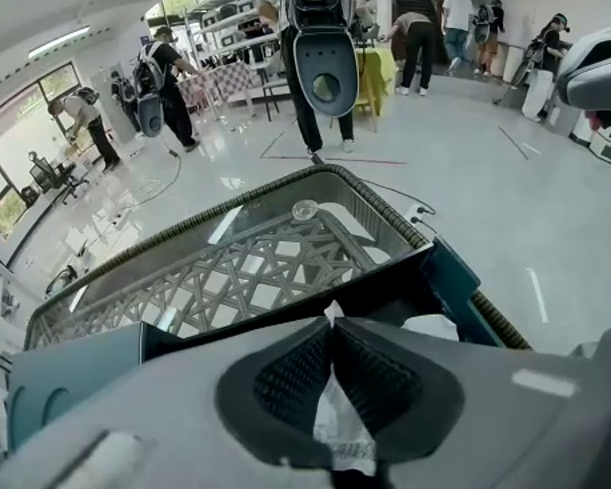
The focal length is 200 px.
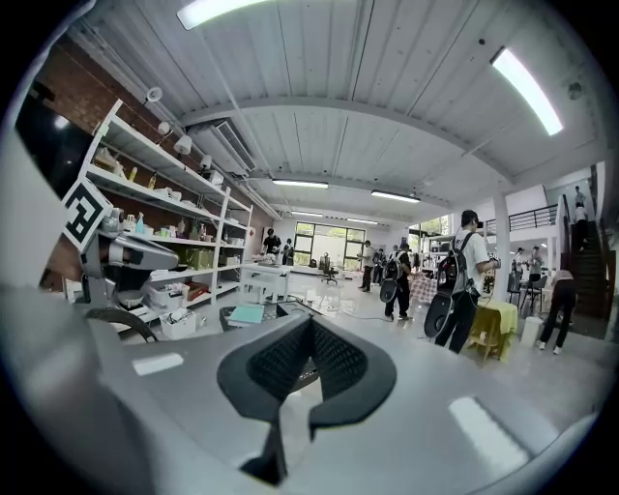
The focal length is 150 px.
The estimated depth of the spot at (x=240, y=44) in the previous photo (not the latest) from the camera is 7 feet.
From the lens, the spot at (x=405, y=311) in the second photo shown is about 8 feet away.
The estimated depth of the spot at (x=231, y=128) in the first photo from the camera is 8 feet.
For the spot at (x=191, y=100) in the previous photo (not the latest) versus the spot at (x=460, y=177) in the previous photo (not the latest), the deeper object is the spot at (x=191, y=100) in the previous photo (not the latest).
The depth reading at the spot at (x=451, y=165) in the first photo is 4 feet.
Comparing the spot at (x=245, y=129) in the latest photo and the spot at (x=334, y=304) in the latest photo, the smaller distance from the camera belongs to the spot at (x=245, y=129) in the latest photo.
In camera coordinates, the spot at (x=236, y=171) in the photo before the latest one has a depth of 5 feet.
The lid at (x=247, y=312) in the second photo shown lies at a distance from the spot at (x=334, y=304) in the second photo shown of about 9 feet.
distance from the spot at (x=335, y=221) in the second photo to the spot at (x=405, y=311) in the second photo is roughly 12 feet
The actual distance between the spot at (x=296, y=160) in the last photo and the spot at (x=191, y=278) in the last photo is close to 10 feet.
